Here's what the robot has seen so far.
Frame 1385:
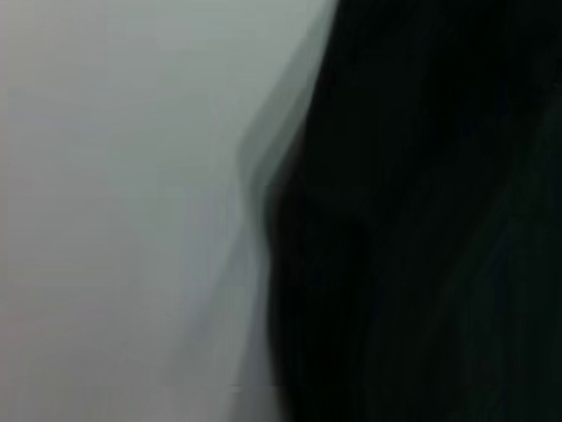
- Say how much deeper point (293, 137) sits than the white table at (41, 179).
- ~7.1 cm
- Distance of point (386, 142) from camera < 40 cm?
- yes
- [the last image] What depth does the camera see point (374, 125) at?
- ~22.9 cm
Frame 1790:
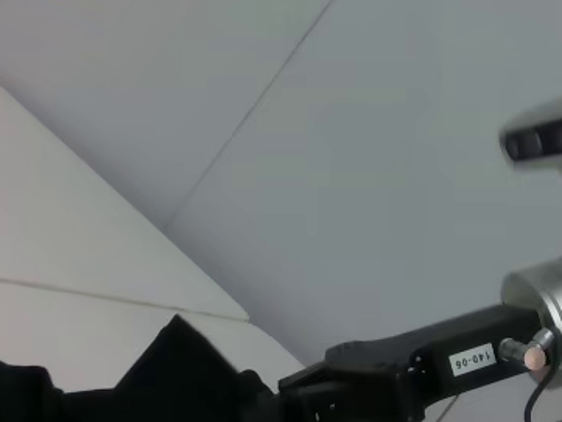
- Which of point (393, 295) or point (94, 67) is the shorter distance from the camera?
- point (393, 295)
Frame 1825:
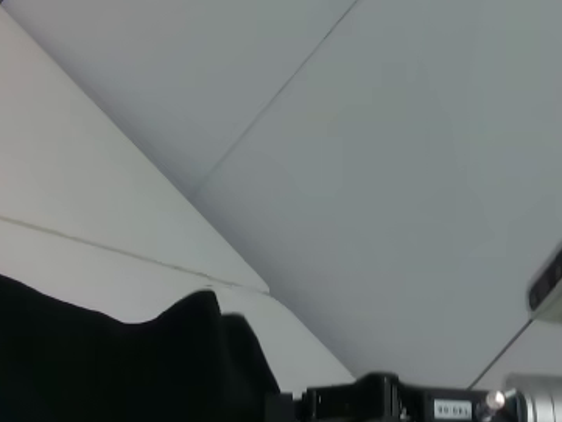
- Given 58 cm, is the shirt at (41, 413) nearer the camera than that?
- yes
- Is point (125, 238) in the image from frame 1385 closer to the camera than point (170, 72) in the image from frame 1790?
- yes
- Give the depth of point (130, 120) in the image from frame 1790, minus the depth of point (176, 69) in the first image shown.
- 98.8 cm
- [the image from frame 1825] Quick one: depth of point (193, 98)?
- ~113.7 cm
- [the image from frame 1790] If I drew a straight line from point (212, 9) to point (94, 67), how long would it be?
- ~17.0 cm
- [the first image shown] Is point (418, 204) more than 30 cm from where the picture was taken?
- no
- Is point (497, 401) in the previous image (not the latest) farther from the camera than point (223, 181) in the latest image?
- no
